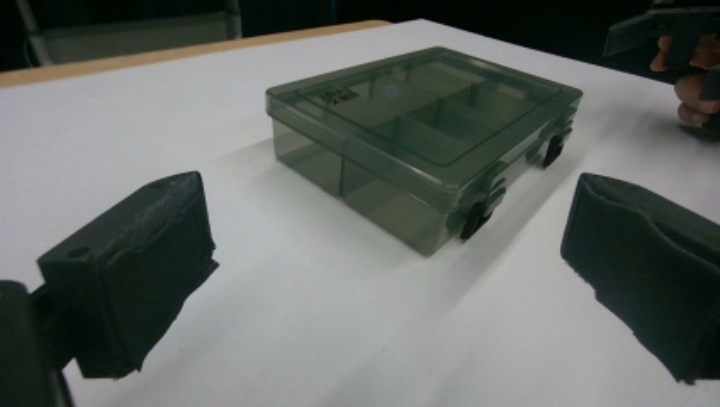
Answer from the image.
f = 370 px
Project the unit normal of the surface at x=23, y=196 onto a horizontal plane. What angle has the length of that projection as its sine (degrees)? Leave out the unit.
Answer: 0
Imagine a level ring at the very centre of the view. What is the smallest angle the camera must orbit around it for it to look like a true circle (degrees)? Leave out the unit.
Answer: 53
